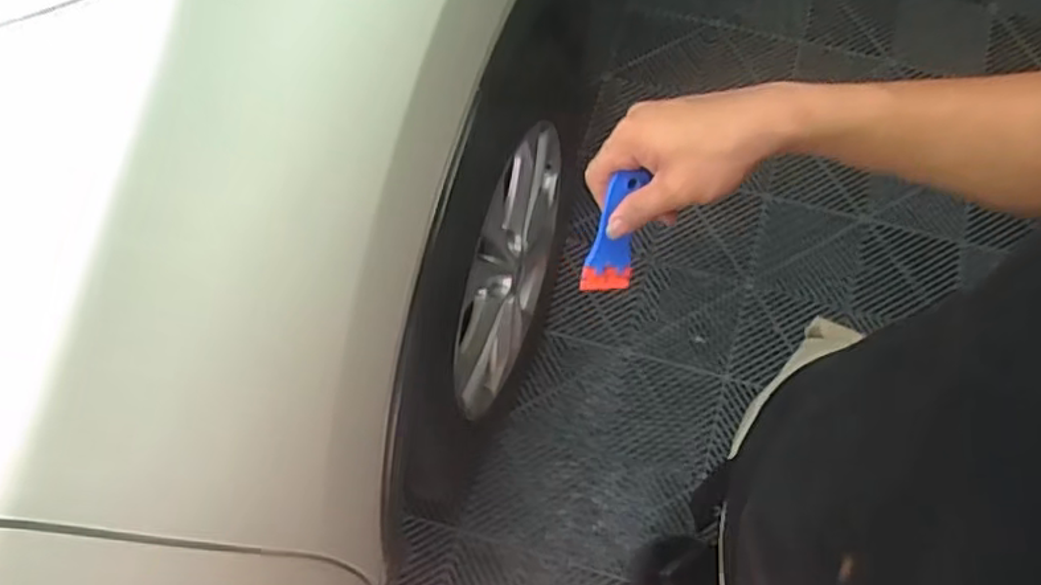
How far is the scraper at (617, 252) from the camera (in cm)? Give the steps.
Edge pixels: (625, 169), (603, 292)
Real size ≈ 8.9 cm
Size in pixels = √((625 − 603)² + (292 − 169)²) = 125 px
Focal length ≈ 810 px
Distance = focal length × real size ÷ size in pixels = 810 × 8.9 ÷ 125 = 57.7 cm
